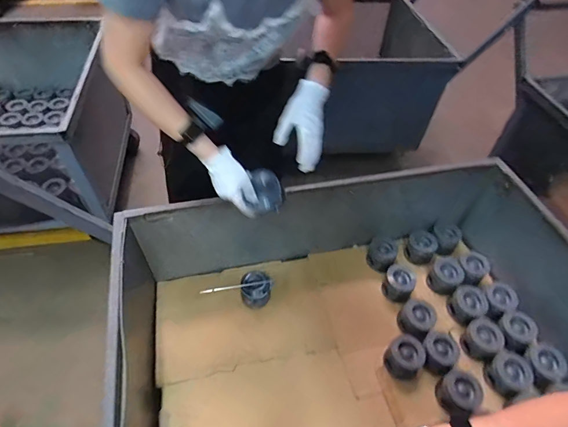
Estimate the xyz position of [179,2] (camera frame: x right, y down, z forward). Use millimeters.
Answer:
(-170, -344, 585)

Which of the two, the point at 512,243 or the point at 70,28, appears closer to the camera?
the point at 512,243

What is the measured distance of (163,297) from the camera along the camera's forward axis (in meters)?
1.053

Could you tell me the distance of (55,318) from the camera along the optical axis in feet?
4.499

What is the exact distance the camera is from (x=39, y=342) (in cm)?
128.6

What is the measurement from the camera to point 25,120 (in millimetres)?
1528

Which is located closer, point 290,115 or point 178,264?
point 290,115

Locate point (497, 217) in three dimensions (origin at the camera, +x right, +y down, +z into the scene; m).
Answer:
(0.630, 0.013, 1.062)

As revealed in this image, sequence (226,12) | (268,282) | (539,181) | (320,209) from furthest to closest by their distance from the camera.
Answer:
(539,181) > (320,209) > (268,282) > (226,12)

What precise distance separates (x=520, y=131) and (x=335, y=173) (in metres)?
0.855

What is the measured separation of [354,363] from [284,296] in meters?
0.296

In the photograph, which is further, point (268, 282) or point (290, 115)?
point (268, 282)

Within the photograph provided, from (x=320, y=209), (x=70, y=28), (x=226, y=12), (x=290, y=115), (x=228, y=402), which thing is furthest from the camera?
(x=70, y=28)

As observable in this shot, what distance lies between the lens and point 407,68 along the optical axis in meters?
1.417

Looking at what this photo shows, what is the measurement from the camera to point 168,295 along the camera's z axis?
3.478 feet

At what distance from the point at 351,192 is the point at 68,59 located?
53.74 inches

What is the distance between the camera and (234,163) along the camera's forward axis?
74.9 centimetres

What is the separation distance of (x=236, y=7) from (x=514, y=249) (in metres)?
0.989

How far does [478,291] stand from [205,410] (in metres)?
0.803

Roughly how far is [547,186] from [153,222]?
170.0 cm

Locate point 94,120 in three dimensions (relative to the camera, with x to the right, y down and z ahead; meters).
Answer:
(-0.807, -0.394, 1.532)

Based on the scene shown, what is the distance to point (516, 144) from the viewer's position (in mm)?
1572

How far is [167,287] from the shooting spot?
105.6cm
